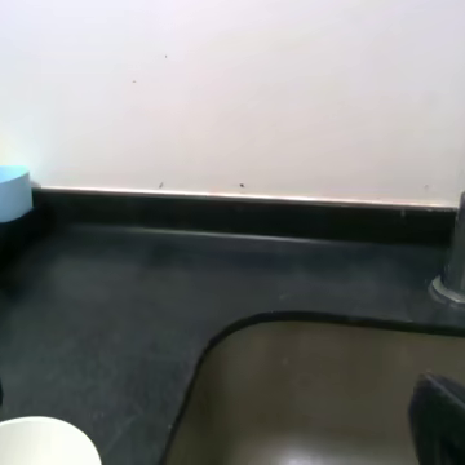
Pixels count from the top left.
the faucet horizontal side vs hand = right
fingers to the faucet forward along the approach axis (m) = 0.256
